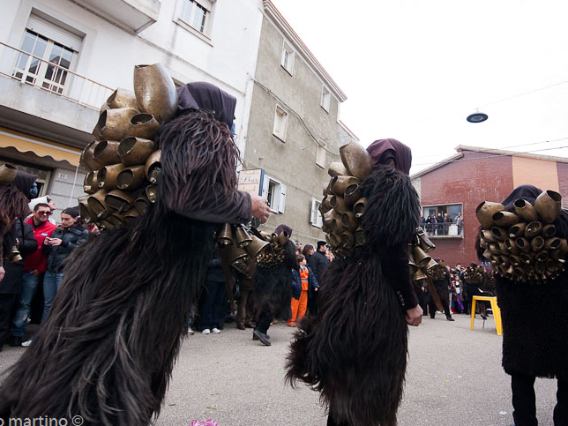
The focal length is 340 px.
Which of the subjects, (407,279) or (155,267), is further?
(407,279)

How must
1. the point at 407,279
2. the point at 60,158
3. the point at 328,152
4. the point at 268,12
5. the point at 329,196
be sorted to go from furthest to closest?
the point at 328,152 > the point at 268,12 > the point at 60,158 > the point at 329,196 > the point at 407,279

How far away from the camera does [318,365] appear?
81.3 inches

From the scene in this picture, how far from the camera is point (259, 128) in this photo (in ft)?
47.3

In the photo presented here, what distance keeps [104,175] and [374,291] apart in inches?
61.1

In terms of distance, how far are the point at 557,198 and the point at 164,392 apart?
2.95 metres

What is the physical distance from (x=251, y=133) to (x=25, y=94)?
766 centimetres

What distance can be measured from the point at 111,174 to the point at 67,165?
9.32 meters

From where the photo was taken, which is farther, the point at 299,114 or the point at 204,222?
the point at 299,114

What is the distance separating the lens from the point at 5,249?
3.82m

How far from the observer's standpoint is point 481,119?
1357 centimetres

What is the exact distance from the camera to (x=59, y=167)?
914cm

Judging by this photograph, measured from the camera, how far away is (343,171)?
2.36 metres

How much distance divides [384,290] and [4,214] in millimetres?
3558

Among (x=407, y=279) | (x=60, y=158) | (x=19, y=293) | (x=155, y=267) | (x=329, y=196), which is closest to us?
(x=155, y=267)

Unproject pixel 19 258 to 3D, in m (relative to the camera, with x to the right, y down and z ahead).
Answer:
(-3.03, 0.53, 3.93)

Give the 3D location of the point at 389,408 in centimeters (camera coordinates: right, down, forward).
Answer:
(60, 111, 190)

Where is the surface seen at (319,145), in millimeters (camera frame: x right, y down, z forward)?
(1989, -3713, 18611)

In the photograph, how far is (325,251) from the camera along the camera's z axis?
30.8 feet

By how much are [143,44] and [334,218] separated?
11217 millimetres

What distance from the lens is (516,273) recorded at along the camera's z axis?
2.64 meters

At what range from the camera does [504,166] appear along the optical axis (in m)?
24.0

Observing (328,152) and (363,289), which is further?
(328,152)
